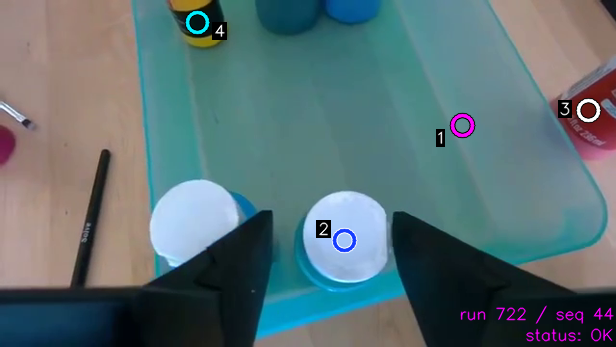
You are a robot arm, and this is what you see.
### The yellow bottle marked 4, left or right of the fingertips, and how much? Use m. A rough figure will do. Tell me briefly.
Maybe 0.08 m left.

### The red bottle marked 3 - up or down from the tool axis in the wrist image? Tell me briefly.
Up from the camera's view.

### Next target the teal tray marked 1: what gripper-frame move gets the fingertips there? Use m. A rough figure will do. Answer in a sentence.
It's 0.10 m right, 0.01 m up and 0.12 m forward.

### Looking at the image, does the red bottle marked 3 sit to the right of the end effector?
yes

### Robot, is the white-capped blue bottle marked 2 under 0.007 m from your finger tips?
no

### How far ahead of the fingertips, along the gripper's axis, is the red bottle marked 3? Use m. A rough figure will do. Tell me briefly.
About 0.09 m.

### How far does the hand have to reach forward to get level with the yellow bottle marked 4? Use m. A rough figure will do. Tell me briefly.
0.14 m along the approach axis.

